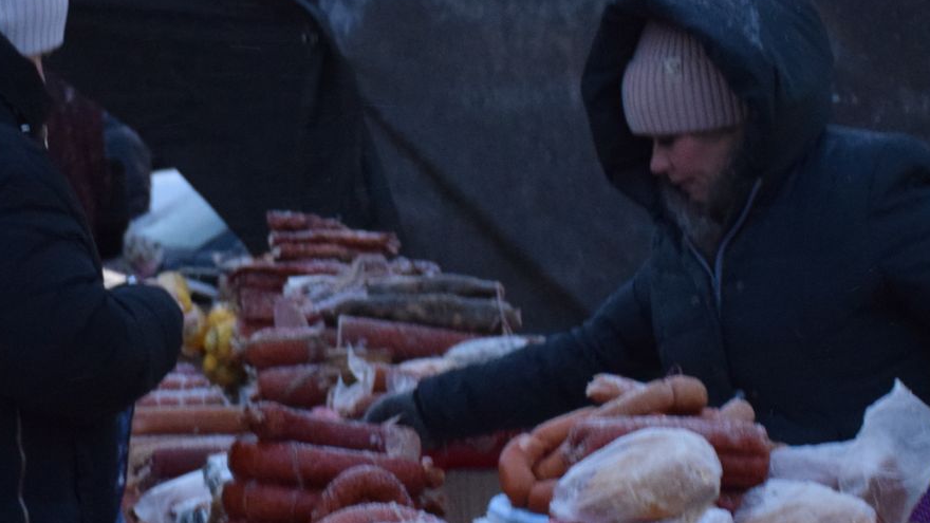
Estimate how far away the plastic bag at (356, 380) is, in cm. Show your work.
Endpoints: (370, 359), (346, 418)
Actual size: about 14.0 cm
Apparent size = sqrt((370 - 346)^2 + (418 - 359)^2) = 64 px
Focal length: about 1990 px
Depth = focal length * actual size / apparent size = 1990 * 14.0 / 64 = 435.3 cm
